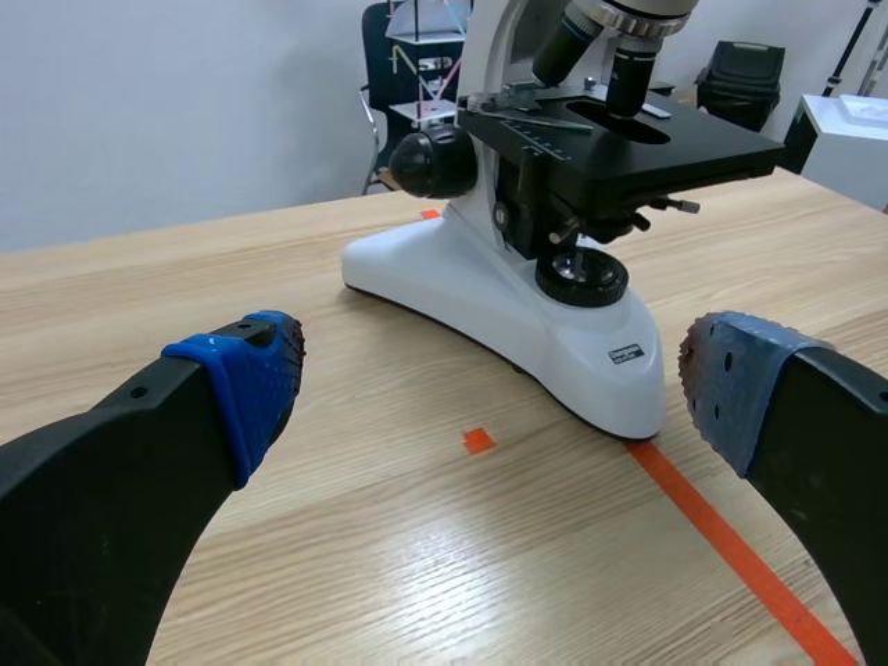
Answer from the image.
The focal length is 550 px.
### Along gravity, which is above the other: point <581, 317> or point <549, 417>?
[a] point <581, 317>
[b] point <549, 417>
[a] point <581, 317>

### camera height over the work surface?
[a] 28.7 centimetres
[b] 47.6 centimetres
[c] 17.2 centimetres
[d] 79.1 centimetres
[a] 28.7 centimetres

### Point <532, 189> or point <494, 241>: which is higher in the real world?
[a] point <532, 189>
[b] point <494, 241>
[a] point <532, 189>

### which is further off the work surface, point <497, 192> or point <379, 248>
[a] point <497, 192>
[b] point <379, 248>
[a] point <497, 192>

